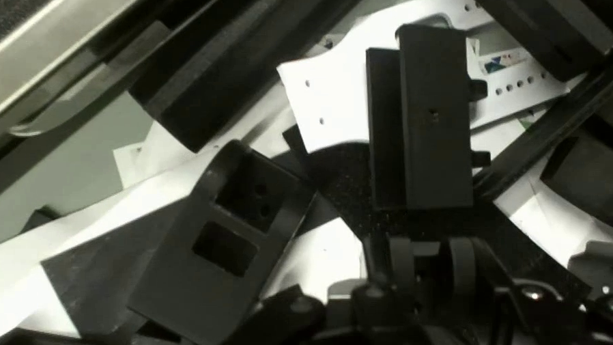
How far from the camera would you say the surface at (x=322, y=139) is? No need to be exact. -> 22 centimeters
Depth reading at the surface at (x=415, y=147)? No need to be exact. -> 21 centimeters
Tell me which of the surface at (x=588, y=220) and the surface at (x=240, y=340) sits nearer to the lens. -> the surface at (x=240, y=340)
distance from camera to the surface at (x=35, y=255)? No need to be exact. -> 24 centimeters
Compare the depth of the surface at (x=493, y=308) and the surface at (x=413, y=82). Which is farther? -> the surface at (x=413, y=82)
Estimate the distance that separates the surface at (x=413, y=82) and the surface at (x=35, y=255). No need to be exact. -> 19 centimeters
